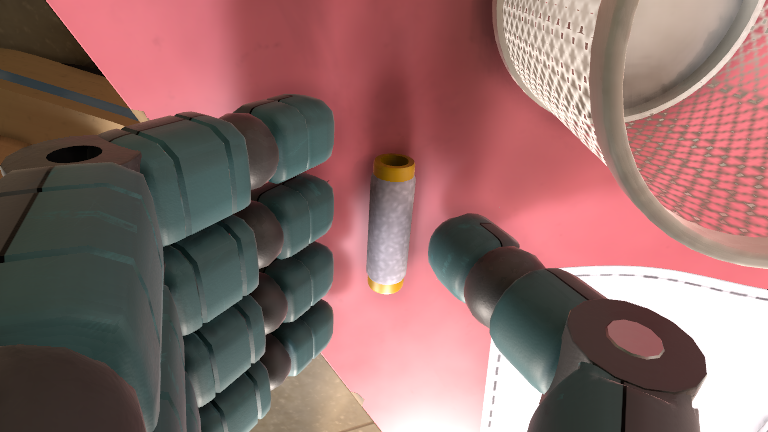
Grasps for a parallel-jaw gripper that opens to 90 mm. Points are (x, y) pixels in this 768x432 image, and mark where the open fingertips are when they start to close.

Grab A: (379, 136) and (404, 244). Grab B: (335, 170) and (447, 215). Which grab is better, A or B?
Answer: B

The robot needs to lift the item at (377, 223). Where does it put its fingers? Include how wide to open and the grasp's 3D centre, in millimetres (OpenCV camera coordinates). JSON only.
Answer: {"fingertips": [[342, 218], [437, 223]], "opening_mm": 40, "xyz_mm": [2, 2, 187]}

